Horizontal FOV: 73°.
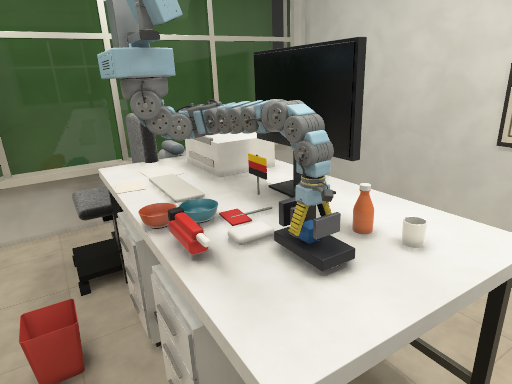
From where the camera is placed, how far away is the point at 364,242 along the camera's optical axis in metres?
1.06

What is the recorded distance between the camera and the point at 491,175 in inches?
99.32

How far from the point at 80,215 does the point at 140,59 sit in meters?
1.28

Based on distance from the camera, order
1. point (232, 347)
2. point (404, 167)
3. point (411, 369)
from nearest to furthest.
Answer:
1. point (232, 347)
2. point (411, 369)
3. point (404, 167)

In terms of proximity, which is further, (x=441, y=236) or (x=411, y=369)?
(x=411, y=369)

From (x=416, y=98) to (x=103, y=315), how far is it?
2827 millimetres

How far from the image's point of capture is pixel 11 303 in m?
2.13

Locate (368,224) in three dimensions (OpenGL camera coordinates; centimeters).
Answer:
(35.8, -10.3, -110.1)

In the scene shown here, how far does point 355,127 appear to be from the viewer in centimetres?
118.5

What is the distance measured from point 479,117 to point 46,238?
11.819ft

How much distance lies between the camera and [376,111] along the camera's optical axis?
10.742ft

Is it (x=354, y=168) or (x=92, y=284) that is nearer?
(x=92, y=284)

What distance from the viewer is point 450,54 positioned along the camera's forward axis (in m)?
2.60

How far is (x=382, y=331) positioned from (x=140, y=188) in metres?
1.30

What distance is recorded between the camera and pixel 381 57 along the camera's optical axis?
3.11m

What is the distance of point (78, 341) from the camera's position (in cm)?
153.6

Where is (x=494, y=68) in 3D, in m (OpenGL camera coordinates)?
(1.633, 0.845, -2.370)

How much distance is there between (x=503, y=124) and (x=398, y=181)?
99.1 centimetres

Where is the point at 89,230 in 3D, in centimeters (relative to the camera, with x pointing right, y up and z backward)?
(-150.6, -34.8, -313.1)

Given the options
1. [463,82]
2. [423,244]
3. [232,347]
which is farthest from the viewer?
[463,82]

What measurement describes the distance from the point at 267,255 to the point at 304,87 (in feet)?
2.29

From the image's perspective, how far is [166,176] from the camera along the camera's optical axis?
1806 millimetres

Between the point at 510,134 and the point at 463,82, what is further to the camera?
the point at 463,82
